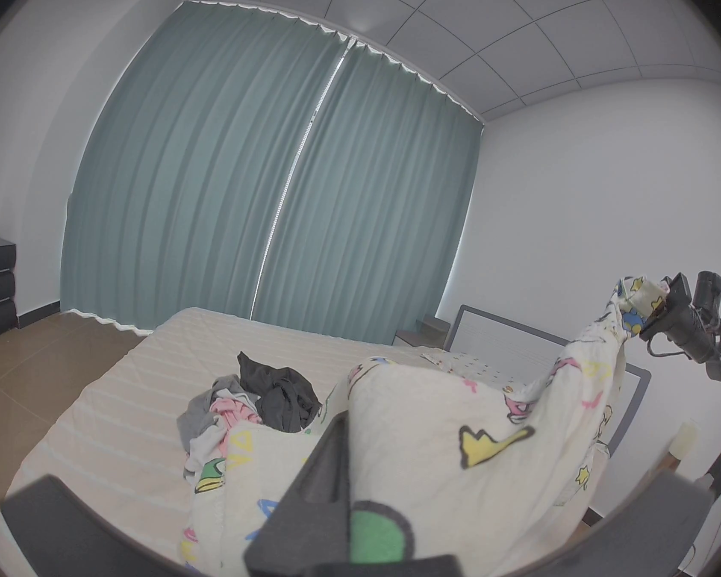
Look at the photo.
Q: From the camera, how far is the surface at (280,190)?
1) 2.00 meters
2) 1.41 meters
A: 2
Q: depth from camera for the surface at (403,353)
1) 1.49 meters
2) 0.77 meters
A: 1
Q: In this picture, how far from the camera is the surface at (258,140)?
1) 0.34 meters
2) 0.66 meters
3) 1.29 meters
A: 3
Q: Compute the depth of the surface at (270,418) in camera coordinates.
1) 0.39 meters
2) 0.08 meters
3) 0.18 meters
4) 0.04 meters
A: 1
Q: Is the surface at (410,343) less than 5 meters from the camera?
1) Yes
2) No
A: 1
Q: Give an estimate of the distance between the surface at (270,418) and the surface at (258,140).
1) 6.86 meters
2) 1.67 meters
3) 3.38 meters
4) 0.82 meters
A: 2
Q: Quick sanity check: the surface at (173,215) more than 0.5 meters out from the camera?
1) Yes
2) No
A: 1
